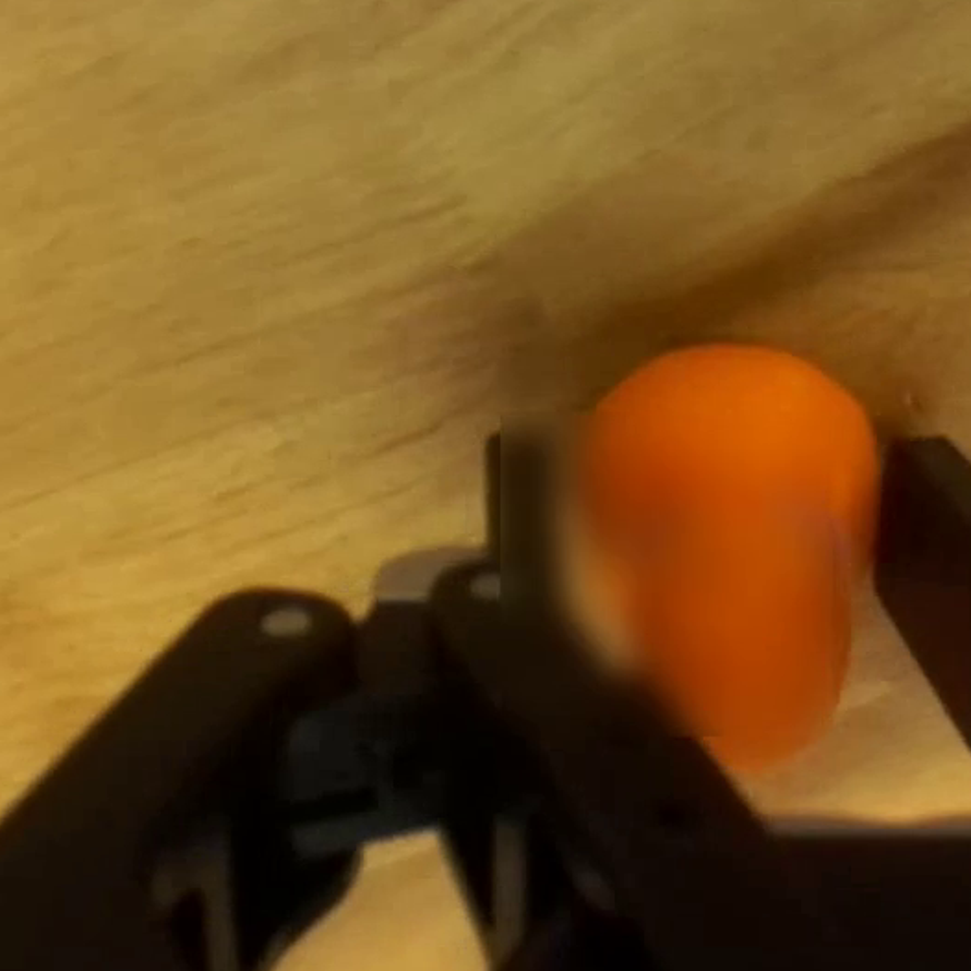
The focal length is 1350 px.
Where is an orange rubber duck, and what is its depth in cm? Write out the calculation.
Location: (735, 539)
Edge pixels: (679, 350), (824, 724)
Size in the image = √((824 − 679)² + (724 − 350)²) = 401 px
Physical size ≈ 4.5 cm
Depth = focal length × physical size ÷ size in the image = 1350 × 4.5 ÷ 401 = 15.1 cm
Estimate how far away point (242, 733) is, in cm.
10.3
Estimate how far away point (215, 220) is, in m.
0.170
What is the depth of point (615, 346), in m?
0.172
